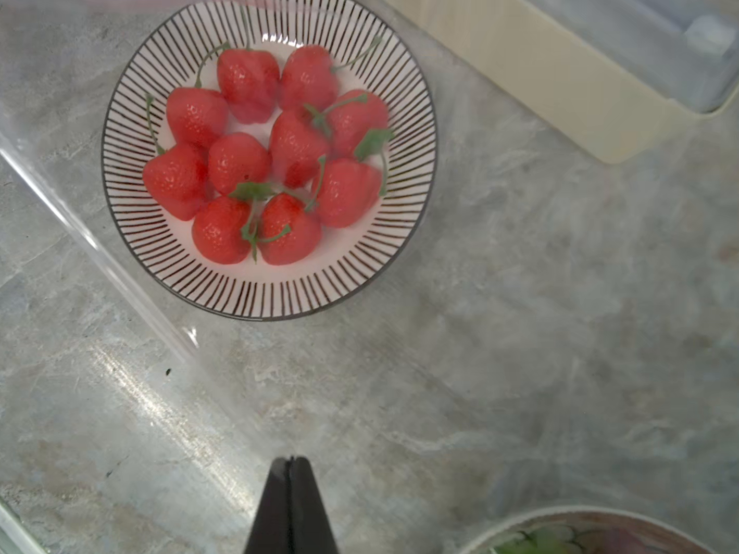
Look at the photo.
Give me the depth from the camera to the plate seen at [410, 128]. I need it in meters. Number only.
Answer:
0.232
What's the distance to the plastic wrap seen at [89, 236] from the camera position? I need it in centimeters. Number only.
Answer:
21.3
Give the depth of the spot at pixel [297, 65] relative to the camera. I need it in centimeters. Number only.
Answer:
21.4
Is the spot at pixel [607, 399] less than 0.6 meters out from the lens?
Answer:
Yep
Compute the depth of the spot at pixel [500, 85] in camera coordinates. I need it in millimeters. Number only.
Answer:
279
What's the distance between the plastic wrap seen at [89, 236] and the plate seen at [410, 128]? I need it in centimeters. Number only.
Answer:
22.9
